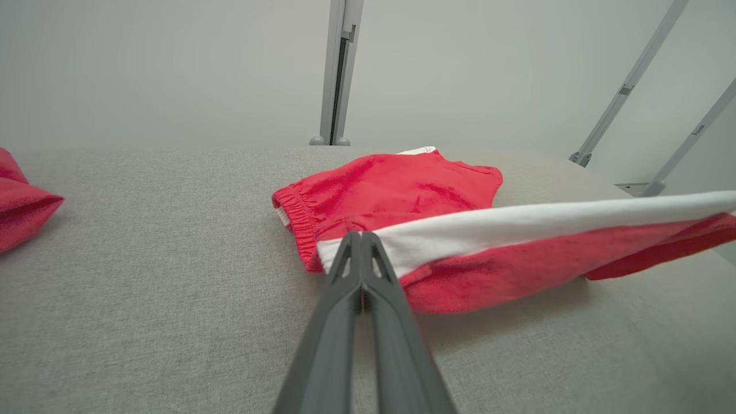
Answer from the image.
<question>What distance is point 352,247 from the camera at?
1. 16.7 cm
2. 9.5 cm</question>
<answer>2. 9.5 cm</answer>
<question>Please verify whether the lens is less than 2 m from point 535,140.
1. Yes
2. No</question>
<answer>1. Yes</answer>
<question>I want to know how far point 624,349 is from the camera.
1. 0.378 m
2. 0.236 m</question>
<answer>2. 0.236 m</answer>
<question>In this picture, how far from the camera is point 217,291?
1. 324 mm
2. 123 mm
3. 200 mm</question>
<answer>3. 200 mm</answer>
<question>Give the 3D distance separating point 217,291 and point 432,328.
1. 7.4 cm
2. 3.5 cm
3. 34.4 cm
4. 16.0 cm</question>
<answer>4. 16.0 cm</answer>
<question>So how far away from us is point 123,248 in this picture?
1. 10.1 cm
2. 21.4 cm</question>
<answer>2. 21.4 cm</answer>
